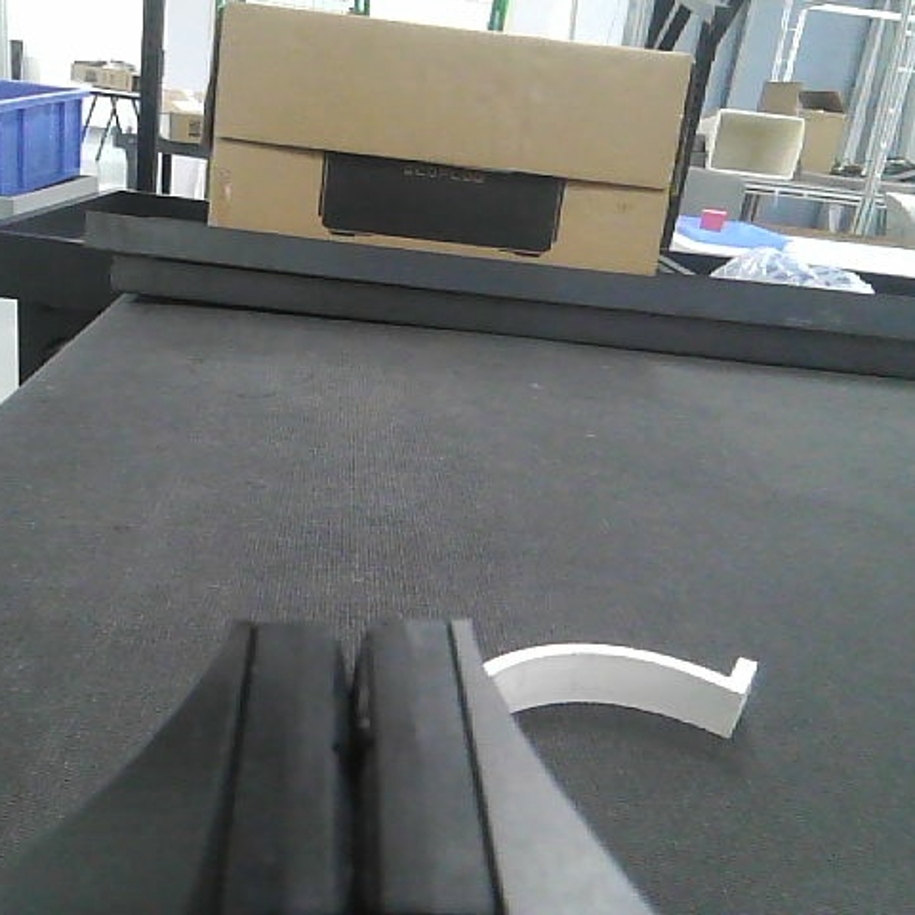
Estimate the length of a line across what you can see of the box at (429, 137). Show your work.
Real size ≈ 45.4 cm
Edge pixels: (210, 112), (672, 166)
Size in the image = sqrt((672 - 210)^2 + (166 - 112)^2) = 465 px
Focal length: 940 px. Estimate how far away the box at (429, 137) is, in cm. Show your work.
Distance = focal length * real size / size in the image = 940 * 45.4 / 465 = 91.8 cm
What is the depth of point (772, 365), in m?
0.949
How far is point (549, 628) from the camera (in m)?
0.439
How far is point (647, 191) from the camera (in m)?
0.928
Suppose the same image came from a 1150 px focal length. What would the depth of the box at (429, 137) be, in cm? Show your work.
Distance = focal length * real size / size in the image = 1150 * 45.4 / 465 = 112.3 cm
